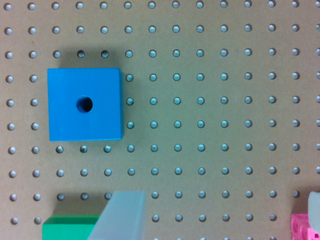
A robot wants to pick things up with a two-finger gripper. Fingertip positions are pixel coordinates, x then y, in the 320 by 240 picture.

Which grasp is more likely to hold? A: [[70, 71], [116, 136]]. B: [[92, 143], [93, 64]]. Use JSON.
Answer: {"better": "B", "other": "too_narrow"}

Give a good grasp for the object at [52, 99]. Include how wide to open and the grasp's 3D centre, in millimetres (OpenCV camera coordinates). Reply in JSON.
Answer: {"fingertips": [[46, 104], [133, 103]], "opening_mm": 90, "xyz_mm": [-74, -16, 321]}

